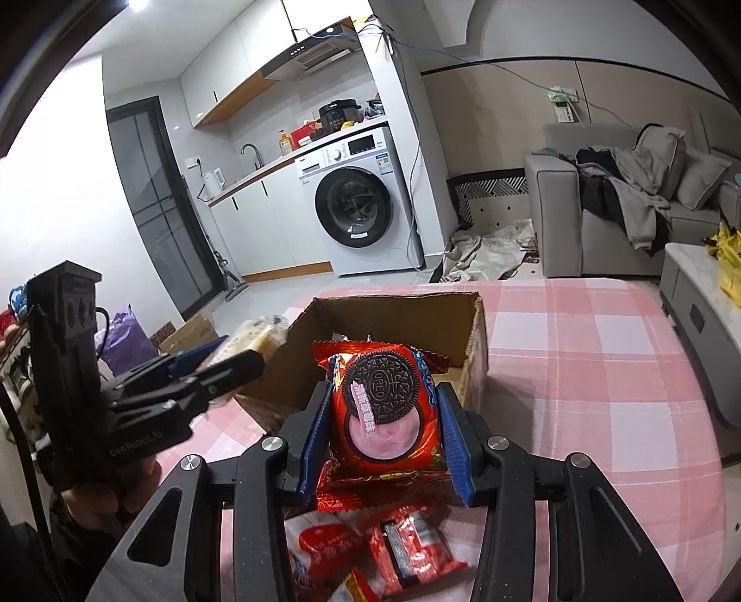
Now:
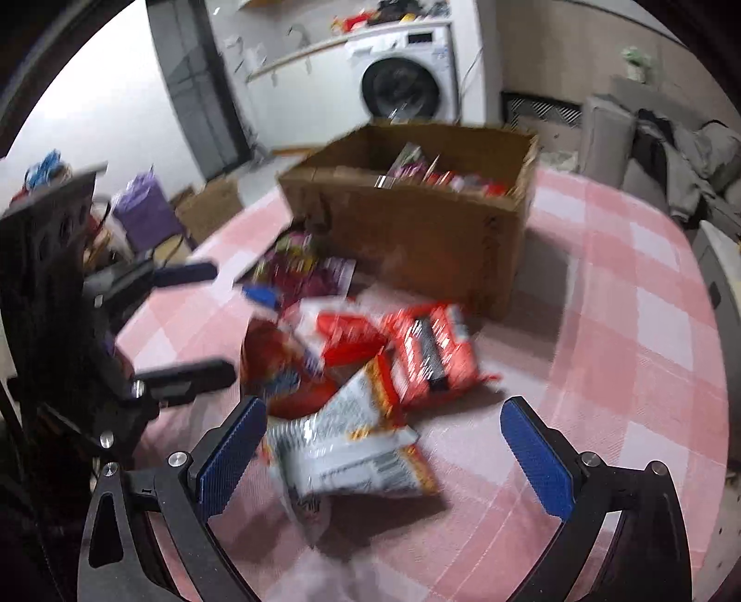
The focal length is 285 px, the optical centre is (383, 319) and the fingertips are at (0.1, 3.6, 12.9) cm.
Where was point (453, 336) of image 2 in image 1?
[416, 541]
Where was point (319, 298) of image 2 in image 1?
[298, 515]
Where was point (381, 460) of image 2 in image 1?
out of view
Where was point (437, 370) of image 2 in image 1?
[407, 570]
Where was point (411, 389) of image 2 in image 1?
[387, 586]
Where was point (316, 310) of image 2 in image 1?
[297, 528]
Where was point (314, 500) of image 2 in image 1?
out of view
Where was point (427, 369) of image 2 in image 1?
[398, 570]
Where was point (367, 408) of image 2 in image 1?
out of view
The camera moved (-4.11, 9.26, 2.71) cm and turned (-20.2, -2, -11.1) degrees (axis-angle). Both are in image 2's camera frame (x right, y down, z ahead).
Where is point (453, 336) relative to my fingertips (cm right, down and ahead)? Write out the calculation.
Same point in image 1: (416, 541)
Lens distortion: too large to triangulate
Estimated depth: about 18.9 cm
Right of the camera: about 4.8 cm
Down from the camera: about 1.1 cm
Offset = (right, down, depth) - fingertips = (4.8, 1.1, 18.9) - (0.1, 3.6, 12.9) = (4.7, -2.5, 6.0) cm
Between the fingers? no
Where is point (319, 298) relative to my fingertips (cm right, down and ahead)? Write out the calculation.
Same point in image 1: (298, 515)
Lens distortion: too large to triangulate
Estimated depth: about 24.3 cm
Right of the camera = (x - centre x) * depth / focal length = (319 - 383) * 24.3 / 285 = -5.5 cm
Down from the camera = (y - centre y) * depth / focal length = (298 - 319) * 24.3 / 285 = -1.8 cm
Offset = (right, down, depth) - fingertips = (-5.5, -1.8, 24.3) - (0.1, 3.6, 12.9) = (-5.6, -5.4, 11.4) cm
Between the fingers? no
